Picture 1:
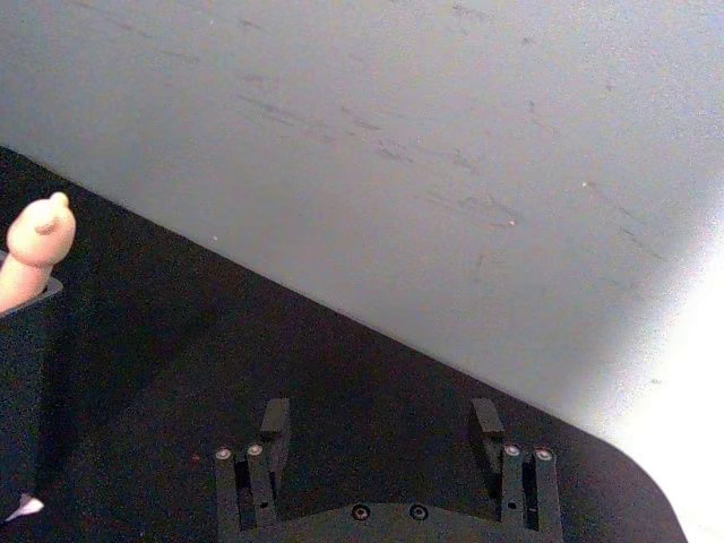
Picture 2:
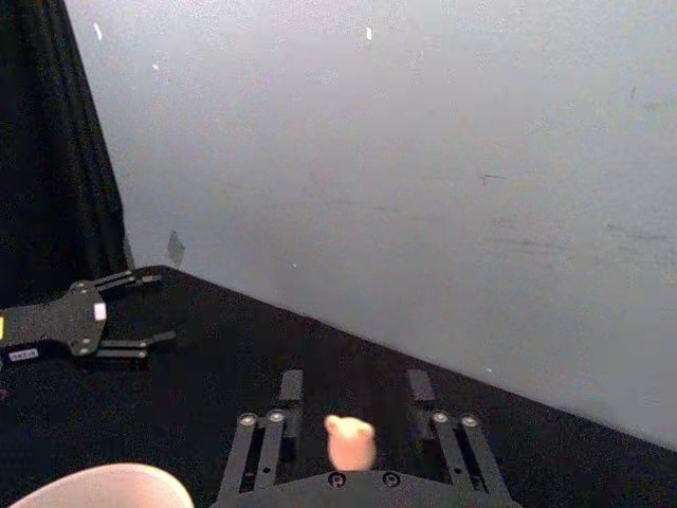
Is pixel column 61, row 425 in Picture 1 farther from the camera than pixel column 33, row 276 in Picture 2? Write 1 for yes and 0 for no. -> 0
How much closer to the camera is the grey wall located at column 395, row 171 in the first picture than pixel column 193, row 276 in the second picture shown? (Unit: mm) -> 393 mm
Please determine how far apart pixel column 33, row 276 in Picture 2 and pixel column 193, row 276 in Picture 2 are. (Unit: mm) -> 353 mm
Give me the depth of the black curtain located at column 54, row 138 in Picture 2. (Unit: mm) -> 843 mm
